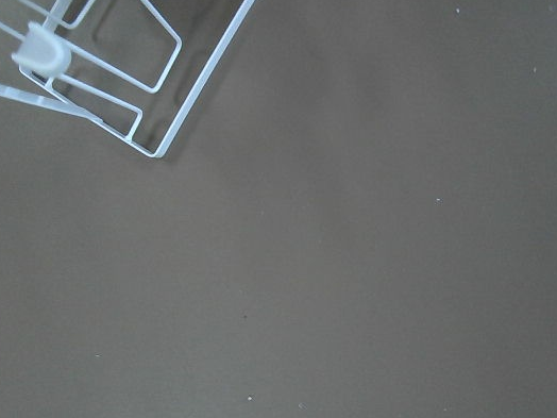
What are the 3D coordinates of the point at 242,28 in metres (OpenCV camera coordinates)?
(-0.026, -0.132, 0.359)

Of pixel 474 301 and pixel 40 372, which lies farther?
pixel 40 372

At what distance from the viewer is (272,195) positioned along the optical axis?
14.26 inches

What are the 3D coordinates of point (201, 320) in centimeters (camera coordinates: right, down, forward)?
(-5.8, 8.4, 37.5)

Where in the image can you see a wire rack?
[113, 60]

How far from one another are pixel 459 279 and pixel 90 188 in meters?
0.282

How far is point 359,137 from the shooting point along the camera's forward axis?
1.154ft

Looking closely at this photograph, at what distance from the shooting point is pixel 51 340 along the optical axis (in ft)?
1.293

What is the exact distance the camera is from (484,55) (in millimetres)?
337

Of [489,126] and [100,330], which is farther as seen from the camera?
[100,330]

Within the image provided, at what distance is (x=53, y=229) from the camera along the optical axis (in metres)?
0.389

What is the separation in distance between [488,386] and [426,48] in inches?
9.41

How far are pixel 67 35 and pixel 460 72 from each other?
29.5cm

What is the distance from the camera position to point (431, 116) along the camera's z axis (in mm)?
344

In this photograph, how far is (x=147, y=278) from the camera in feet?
1.246

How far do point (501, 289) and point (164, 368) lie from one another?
0.253 m

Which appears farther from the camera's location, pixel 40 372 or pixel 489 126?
pixel 40 372

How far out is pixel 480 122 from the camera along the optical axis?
34.0 cm
